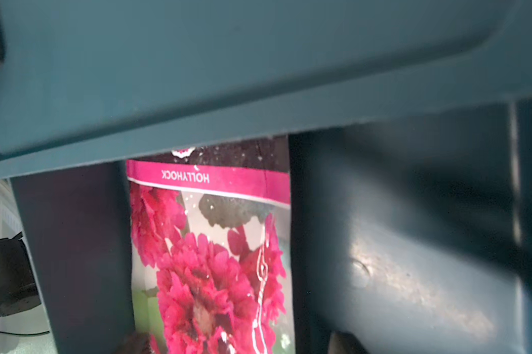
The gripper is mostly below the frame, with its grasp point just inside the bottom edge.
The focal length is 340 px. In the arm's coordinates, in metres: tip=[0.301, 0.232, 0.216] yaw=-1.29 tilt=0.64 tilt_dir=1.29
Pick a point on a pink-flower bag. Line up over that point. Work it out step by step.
Pink-flower bag: at (210, 196)
Going straight down, the gripper lands at: (283, 301)
Gap right in the image ≈ -0.036 m
Gap up in the image ≈ 0.028 m
Image right, in the arm's axes = (cos(yaw), sin(yaw)) = (cos(-1.29), sin(-1.29)) = (0.277, -0.961)
Image up, in the arm's axes = (-sin(yaw), cos(yaw)) = (0.961, 0.277)
Move = gap right × image right + gap up × image up = -0.036 × (0.277, -0.961) + 0.028 × (0.961, 0.277) = (0.017, 0.042) m
Target = tip + move = (0.301, 0.232) + (0.017, 0.042) = (0.318, 0.274) m
Distance to move = √(0.017² + 0.042²) = 0.045 m
Lined up already (within 0.02 m)? 0.045 ≥ 0.02, so no
